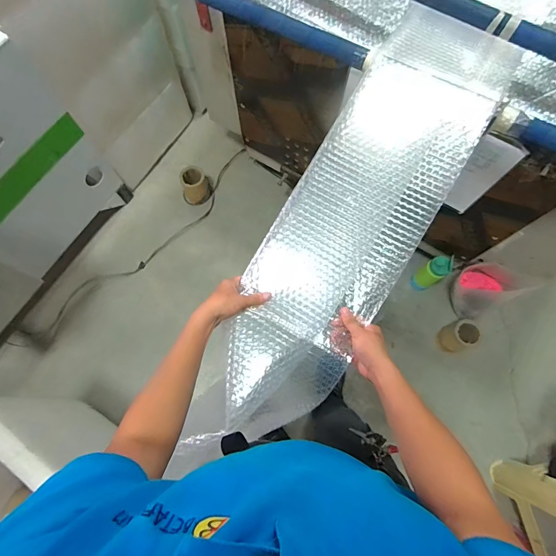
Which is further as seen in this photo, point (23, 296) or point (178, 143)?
point (178, 143)

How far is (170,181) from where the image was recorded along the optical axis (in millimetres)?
1519

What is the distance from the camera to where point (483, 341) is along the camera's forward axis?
132.7cm

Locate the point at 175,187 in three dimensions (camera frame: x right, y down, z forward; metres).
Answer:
(-0.440, -0.388, 1.504)

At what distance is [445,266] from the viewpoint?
1176 millimetres

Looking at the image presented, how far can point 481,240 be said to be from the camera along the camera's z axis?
3.476 ft

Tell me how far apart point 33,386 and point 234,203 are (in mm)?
1020

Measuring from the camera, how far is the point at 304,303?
58.2 cm

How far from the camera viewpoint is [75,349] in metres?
1.333

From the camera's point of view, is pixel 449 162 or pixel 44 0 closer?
pixel 449 162

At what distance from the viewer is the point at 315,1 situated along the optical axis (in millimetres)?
794

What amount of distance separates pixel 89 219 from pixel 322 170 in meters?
1.117

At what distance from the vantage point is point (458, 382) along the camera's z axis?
1346 mm

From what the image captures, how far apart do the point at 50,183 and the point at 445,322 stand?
58.62 inches

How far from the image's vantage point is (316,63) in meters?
0.851

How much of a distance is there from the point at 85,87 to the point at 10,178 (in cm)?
35.7

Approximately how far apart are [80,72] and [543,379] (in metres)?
1.869

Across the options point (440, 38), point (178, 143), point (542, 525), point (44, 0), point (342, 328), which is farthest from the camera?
point (178, 143)

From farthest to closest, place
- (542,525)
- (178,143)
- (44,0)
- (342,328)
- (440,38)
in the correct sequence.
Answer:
(178,143), (542,525), (44,0), (440,38), (342,328)

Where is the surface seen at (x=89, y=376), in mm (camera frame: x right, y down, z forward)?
(-709, 368, 1312)

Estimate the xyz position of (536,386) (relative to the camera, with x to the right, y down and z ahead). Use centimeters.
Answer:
(94.8, 39.9, 128.5)

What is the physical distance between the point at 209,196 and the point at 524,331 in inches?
54.25
